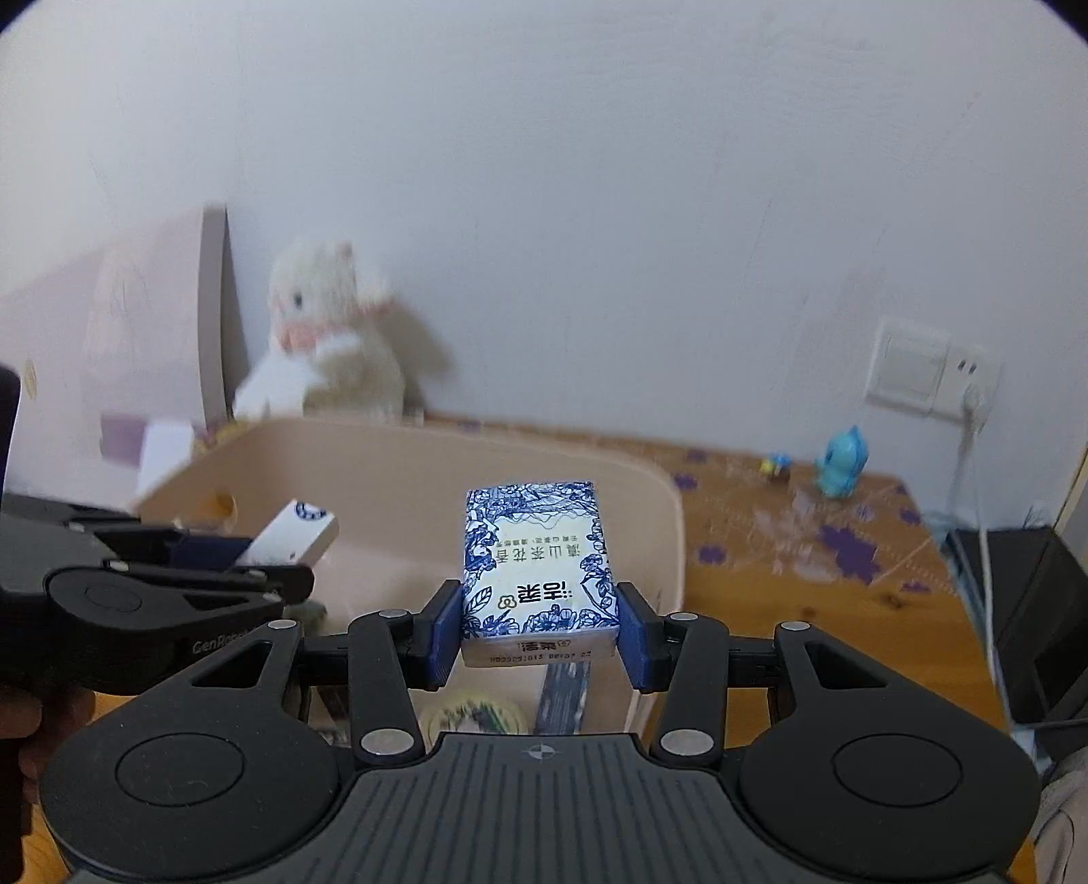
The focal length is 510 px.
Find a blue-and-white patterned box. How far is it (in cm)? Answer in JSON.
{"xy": [538, 578], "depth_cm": 13.8}
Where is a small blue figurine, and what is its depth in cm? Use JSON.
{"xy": [840, 468], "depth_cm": 44.1}
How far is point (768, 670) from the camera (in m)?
0.086
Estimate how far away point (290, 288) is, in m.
0.440
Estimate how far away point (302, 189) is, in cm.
48.6
